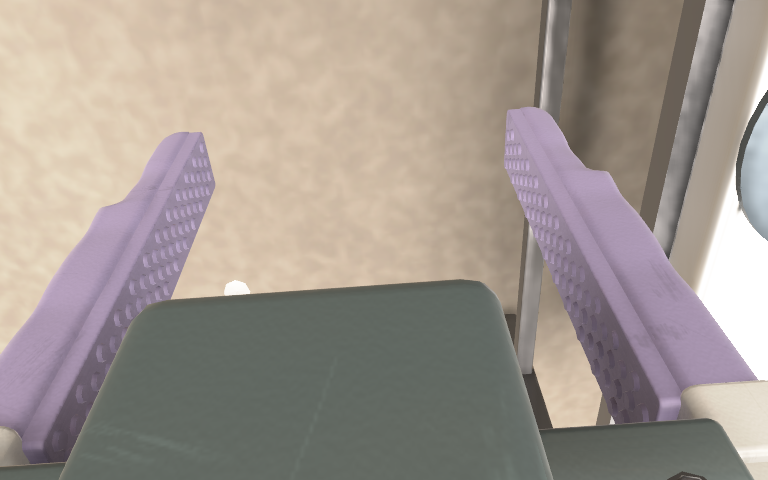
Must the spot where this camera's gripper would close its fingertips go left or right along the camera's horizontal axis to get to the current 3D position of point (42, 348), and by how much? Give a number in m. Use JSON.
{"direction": "left", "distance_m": 0.045}

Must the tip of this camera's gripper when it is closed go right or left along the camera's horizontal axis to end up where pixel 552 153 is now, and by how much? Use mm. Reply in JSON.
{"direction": "right", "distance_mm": 46}

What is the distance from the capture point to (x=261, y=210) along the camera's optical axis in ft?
4.620

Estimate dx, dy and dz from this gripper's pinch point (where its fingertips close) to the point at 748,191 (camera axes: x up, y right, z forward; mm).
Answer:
(8, 257, 248)

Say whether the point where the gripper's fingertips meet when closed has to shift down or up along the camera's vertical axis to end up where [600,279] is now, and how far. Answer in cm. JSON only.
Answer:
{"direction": "down", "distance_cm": 3.2}

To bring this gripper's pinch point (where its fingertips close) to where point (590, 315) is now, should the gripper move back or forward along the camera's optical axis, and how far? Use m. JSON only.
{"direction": "back", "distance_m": 0.062}

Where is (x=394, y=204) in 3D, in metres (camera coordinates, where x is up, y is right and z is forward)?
(0.083, 0.024, 1.411)

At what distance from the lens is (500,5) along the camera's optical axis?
45.97 inches

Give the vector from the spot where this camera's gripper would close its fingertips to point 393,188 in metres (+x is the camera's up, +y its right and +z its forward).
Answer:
(0.093, 0.029, 1.221)

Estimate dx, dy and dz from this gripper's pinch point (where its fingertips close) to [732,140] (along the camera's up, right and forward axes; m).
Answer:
(0.043, 0.245, 0.247)

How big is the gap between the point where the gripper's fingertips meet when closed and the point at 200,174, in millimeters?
42

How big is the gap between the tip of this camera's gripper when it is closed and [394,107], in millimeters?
1139

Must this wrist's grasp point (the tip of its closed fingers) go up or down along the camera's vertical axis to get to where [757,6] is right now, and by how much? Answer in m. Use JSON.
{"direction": "up", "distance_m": 0.119}

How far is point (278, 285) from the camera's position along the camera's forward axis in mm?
1534

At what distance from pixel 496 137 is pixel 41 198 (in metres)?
1.030

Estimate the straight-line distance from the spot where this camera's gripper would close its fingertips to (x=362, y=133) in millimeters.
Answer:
1160

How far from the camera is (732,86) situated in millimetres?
407

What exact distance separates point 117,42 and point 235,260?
1.816 ft

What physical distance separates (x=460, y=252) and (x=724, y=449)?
1444 mm

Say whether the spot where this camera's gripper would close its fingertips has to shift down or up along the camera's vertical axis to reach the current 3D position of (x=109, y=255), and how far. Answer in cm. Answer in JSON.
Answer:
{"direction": "down", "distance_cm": 2.8}
